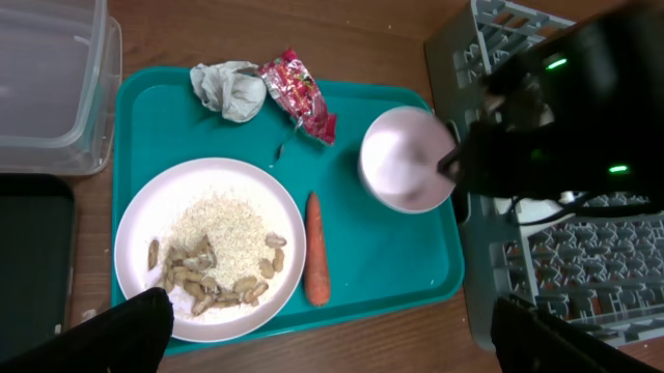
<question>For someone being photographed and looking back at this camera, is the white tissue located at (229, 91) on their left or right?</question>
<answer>right</answer>
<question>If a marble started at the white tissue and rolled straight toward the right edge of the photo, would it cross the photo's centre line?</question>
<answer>yes</answer>
